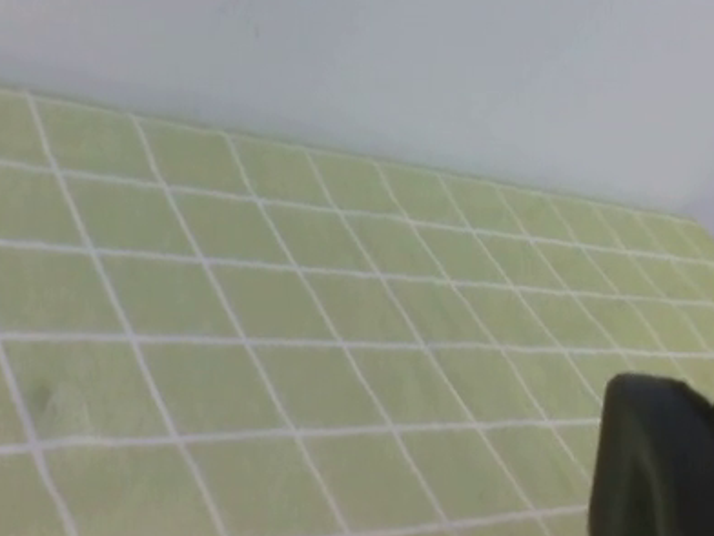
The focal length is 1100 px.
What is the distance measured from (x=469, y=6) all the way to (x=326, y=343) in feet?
0.640

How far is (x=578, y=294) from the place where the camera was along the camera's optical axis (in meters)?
0.582

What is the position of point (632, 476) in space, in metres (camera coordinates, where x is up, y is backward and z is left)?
(-0.019, -0.104, -0.025)

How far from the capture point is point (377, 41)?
1.671 ft

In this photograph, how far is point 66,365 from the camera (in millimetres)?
333

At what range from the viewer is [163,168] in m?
0.444

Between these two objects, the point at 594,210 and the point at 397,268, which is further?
the point at 594,210

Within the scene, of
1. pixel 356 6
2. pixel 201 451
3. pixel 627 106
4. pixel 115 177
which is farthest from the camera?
pixel 627 106

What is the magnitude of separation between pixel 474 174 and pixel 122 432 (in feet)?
1.118

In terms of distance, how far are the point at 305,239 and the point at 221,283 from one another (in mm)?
66

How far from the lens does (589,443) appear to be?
47.6 cm

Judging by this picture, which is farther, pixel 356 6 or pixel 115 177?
pixel 356 6

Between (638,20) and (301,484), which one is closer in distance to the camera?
(301,484)

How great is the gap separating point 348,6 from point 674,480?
1.363ft

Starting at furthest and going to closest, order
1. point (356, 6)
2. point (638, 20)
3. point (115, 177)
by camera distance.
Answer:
point (638, 20), point (356, 6), point (115, 177)

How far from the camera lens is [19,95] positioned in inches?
16.64

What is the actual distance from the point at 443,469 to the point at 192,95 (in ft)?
0.641

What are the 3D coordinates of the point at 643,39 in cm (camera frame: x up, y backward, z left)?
(12.3, -60.6, -15.3)

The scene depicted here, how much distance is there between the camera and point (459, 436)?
1.392 ft

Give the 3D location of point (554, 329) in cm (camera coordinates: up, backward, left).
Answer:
(-2.9, -53.6, -9.3)

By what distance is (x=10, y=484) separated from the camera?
29.0 cm

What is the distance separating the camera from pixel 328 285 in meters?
0.449
